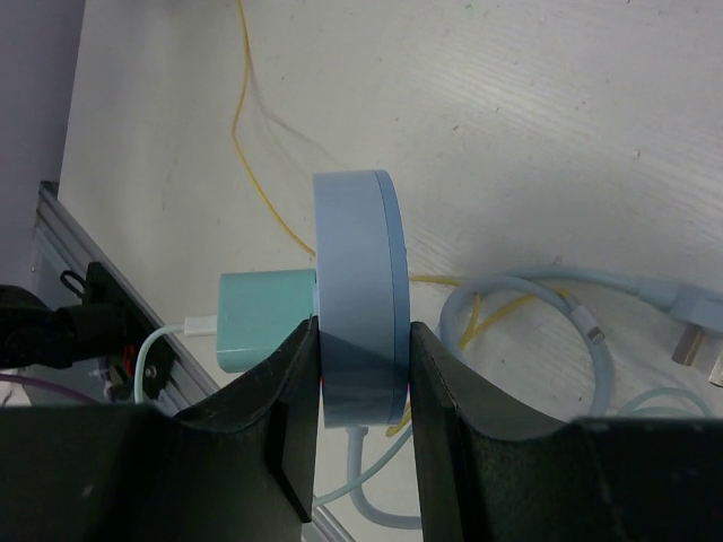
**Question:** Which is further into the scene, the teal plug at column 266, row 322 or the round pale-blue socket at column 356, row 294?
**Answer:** The teal plug.

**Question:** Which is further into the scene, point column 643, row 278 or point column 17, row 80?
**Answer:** Point column 17, row 80.

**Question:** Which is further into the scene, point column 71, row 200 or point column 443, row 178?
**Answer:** Point column 71, row 200.

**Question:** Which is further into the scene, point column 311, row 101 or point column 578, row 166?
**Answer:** Point column 311, row 101.

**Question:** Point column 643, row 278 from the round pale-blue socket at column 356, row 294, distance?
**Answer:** 16.9 cm.

